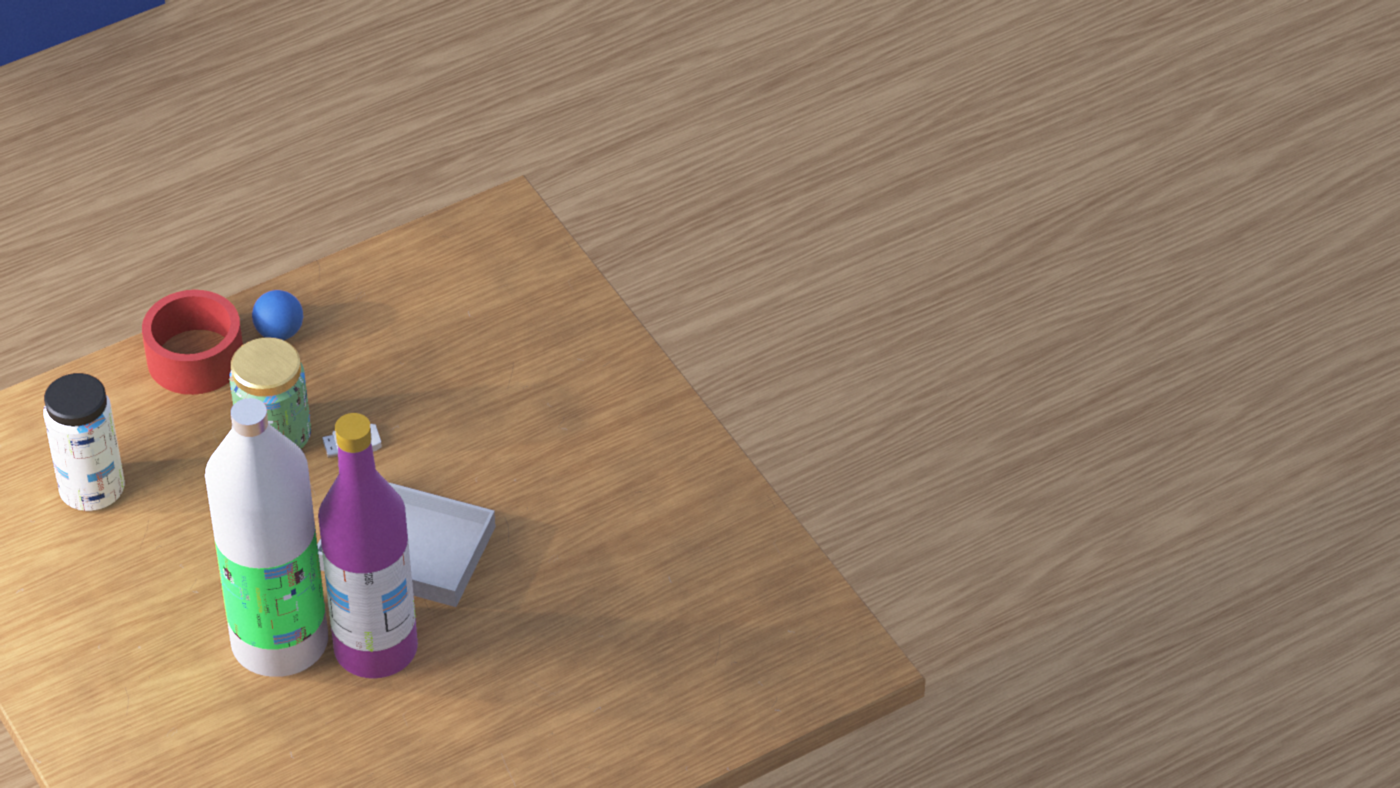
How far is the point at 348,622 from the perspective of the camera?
10.693 feet

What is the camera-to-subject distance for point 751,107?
4834 millimetres

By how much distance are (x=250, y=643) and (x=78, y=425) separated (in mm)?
262

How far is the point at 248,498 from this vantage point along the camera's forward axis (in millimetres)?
3137

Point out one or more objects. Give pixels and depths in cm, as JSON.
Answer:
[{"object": "jar", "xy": [274, 385], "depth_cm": 340.9}, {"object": "ball", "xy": [277, 315], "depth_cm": 355.1}]

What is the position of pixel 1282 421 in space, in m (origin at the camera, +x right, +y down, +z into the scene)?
(0.706, 0.033, 4.471)

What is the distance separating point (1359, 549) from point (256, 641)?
5.179 ft

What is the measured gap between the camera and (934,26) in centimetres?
493.8

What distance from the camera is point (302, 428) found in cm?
347.1

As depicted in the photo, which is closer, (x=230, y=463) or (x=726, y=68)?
(x=230, y=463)

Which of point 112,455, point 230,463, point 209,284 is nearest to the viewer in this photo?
point 230,463

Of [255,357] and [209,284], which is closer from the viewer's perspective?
[255,357]

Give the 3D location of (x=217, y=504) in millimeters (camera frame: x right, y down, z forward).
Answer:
(-413, 95, 3156)

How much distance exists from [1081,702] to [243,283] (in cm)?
119.9

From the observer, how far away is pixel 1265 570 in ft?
14.163

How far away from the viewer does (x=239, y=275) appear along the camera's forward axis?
182.33 inches

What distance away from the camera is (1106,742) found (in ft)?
13.620

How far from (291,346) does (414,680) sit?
351 mm
